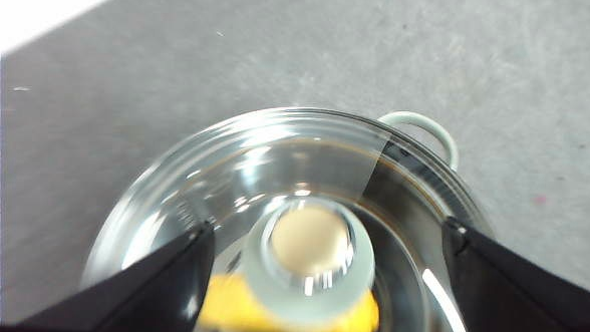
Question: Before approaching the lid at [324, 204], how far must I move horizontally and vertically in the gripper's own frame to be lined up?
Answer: 0.002 m left / 0.039 m down

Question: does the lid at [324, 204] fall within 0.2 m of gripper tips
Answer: Yes

